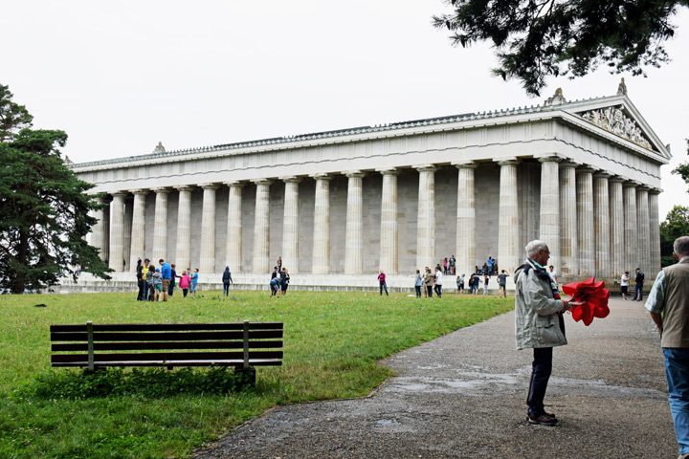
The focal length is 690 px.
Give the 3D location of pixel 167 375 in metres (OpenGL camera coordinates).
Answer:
(-2.71, -2.24, -10.62)

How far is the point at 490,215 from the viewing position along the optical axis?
53045 millimetres

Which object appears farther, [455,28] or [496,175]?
[496,175]

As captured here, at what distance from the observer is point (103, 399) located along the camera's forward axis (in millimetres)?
9680

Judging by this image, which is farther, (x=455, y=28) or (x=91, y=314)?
(x=91, y=314)

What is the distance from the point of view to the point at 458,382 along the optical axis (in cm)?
1180

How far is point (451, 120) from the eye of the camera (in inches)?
1933

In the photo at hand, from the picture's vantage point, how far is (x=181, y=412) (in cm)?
895

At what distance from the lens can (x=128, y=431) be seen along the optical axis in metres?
8.06

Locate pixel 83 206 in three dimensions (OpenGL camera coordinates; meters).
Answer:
(-16.94, 1.52, -44.96)

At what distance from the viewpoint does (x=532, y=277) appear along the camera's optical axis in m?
8.75

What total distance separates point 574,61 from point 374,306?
15052 mm

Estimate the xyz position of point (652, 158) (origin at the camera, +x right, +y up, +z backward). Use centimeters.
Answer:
(2655, 615, -5908)

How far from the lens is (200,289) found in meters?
54.0

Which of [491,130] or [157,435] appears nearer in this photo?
[157,435]

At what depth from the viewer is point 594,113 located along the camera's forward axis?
1965 inches

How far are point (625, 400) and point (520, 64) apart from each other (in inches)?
253

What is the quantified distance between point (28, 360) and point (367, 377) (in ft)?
22.2

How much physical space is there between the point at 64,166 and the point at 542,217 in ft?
104

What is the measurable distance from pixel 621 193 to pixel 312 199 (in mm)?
25884

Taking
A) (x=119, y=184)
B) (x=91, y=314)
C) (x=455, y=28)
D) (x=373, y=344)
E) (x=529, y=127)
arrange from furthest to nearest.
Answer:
(x=119, y=184) > (x=529, y=127) > (x=91, y=314) > (x=373, y=344) > (x=455, y=28)

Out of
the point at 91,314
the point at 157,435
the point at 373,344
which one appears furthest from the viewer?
the point at 91,314

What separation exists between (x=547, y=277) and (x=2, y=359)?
10692 mm
